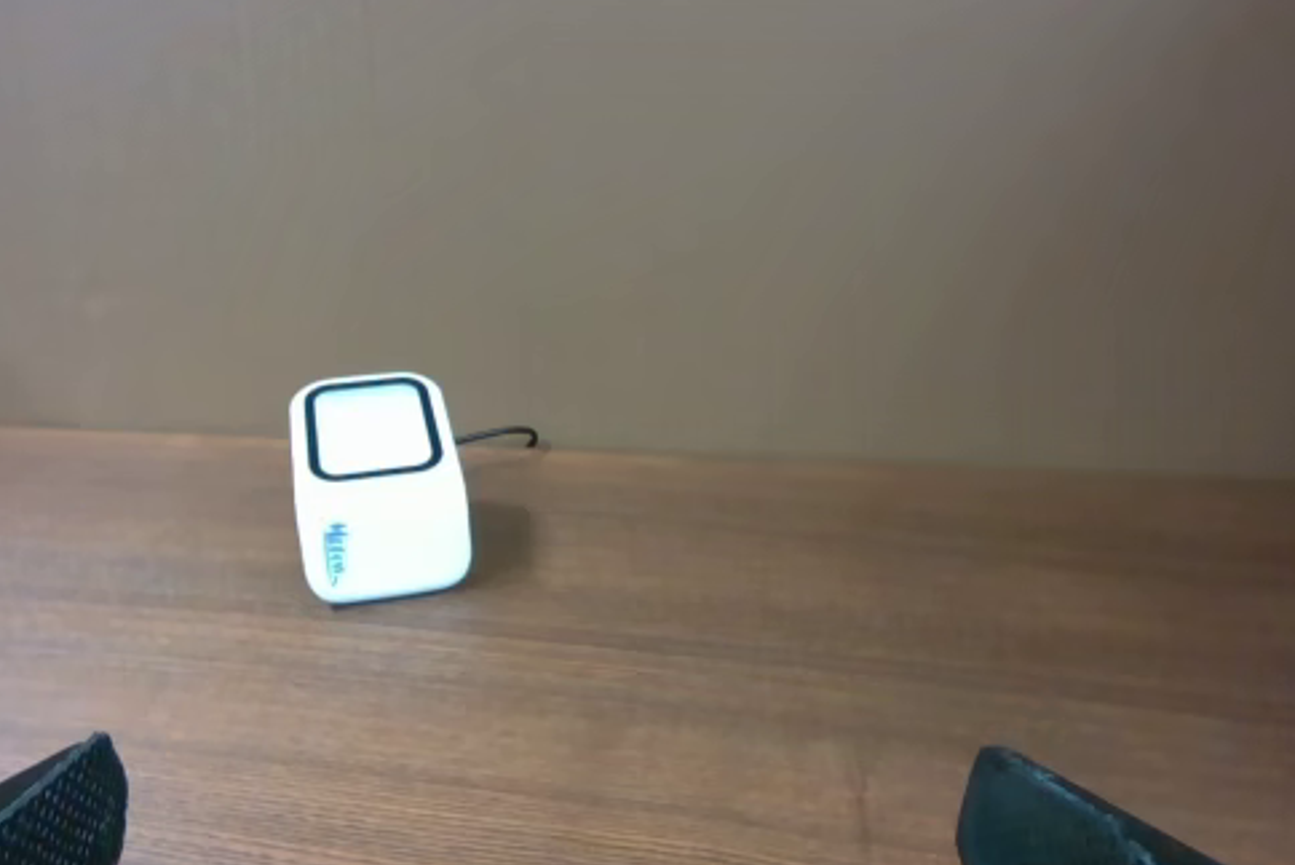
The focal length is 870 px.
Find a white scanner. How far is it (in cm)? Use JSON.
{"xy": [381, 494], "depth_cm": 46.3}
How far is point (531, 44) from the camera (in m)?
0.54
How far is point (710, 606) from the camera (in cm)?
46.7
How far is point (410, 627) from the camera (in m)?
0.46
